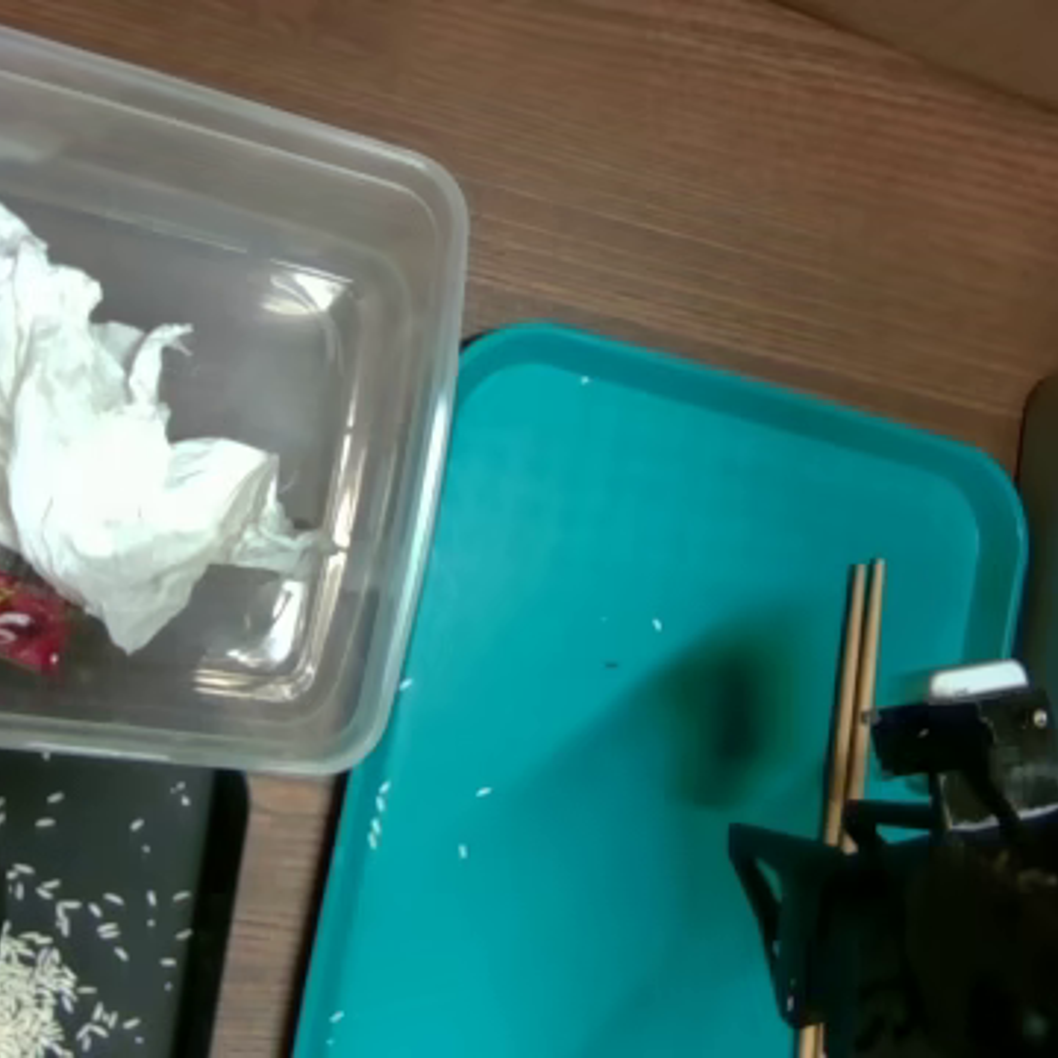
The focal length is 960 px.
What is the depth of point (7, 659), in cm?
29.7
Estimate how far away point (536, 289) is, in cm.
40.3
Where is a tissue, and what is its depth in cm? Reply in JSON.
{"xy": [42, 459], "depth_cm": 30.0}
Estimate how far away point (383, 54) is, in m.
0.386
